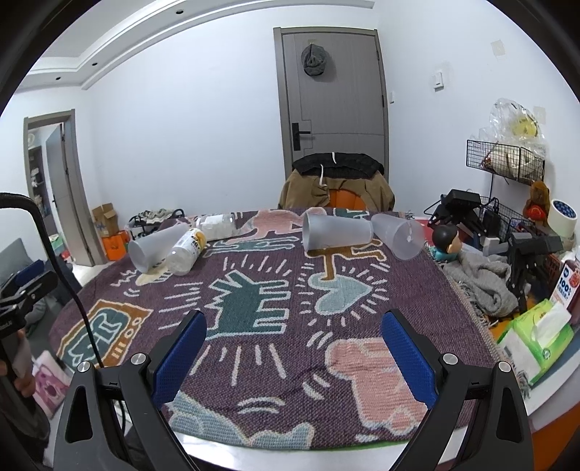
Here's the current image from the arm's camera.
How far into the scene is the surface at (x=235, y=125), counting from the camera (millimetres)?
1629 millimetres.

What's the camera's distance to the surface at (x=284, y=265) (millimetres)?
459 millimetres.

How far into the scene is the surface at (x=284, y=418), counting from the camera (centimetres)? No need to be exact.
18 centimetres.

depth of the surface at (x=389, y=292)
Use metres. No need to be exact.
0.35 metres.

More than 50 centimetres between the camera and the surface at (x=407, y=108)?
Yep.

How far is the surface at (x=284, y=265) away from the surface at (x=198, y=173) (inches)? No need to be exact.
69 inches.

